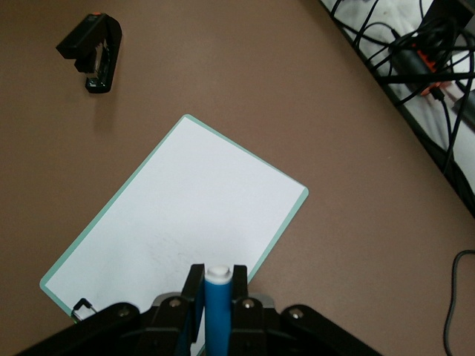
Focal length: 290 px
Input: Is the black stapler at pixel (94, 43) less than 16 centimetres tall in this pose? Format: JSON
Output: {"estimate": true}
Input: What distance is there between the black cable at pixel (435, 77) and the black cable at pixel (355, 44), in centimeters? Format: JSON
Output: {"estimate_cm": 14.1}
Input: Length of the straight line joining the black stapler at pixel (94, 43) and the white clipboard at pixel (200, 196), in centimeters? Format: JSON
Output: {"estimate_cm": 28.6}
